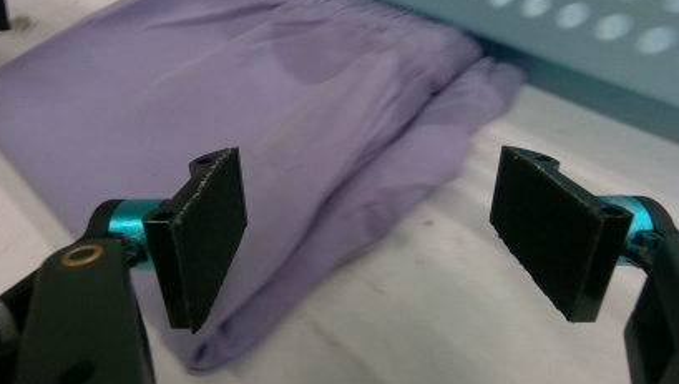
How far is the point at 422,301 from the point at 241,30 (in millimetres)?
164

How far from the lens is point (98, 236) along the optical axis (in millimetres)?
79

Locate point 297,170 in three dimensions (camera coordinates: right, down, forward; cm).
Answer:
(-1.5, -0.8, 13.6)

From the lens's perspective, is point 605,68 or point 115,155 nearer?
point 605,68

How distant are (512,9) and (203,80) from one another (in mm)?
146

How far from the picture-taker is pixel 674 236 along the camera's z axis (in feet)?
0.222

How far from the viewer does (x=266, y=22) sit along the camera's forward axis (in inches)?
7.41

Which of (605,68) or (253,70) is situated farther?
(253,70)

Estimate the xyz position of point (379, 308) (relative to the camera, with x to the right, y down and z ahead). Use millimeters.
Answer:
(13, 39, 121)

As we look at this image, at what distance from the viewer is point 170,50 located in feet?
0.637

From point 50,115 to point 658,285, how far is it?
0.236 meters

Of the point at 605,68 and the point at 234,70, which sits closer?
the point at 605,68

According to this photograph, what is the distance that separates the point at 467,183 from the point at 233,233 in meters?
0.097

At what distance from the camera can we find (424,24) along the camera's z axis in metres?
0.169

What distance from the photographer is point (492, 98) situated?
162mm

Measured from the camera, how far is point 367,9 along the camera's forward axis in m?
0.180

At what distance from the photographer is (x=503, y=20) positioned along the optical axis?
154 millimetres

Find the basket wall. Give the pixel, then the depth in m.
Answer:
(586,40), 0.138 m
